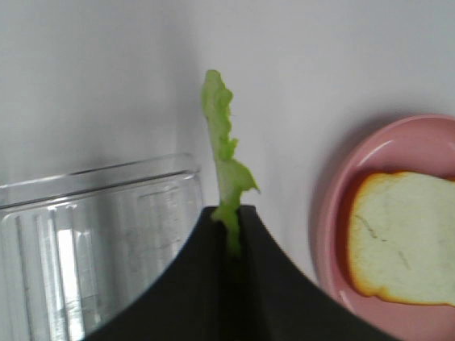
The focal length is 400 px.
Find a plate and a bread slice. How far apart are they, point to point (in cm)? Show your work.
Plate: pixel (431, 143), depth: about 34.8 cm
Bread slice: pixel (416, 230), depth: about 31.6 cm
Gap across the image: about 7.2 cm
Depth gap = 34.8 - 31.6 = 3.2 cm
Total distance = sqrt(gap across the image^2 + depth gap^2) = sqrt(7.2^2 + 3.2^2) = 7.9 cm
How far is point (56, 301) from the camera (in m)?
0.27
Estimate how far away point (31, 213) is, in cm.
27.0
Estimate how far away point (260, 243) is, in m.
0.09
